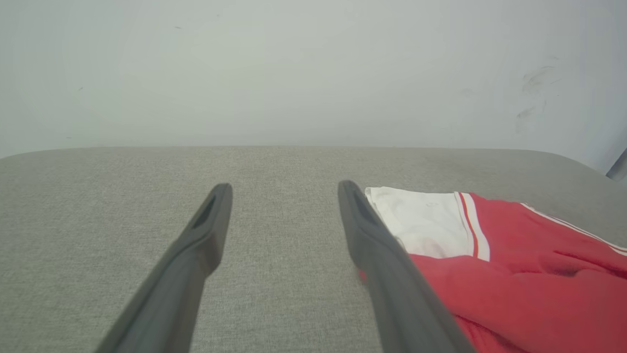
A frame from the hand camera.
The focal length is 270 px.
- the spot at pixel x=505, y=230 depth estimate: 30.0 cm
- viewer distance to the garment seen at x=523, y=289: 19.2 cm
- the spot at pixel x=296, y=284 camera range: 23.1 cm
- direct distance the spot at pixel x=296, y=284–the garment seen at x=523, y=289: 16.8 cm
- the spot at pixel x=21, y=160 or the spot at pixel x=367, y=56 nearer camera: The spot at pixel x=21, y=160
